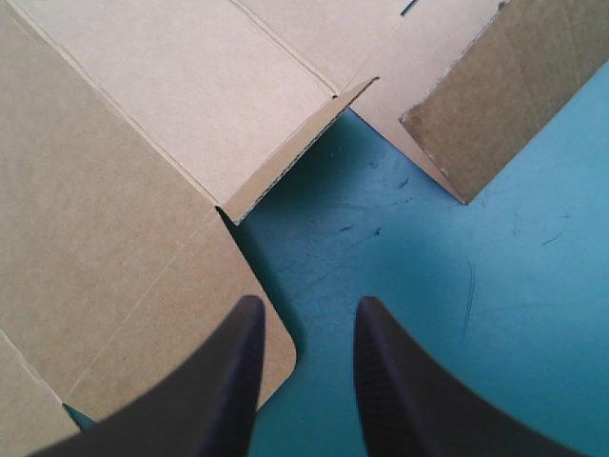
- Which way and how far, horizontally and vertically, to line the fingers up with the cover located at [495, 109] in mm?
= 90 to the right, then 36 up
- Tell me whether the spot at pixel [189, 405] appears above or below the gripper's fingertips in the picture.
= below
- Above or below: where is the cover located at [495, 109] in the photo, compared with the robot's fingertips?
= above
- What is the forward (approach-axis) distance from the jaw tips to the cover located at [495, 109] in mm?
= 125
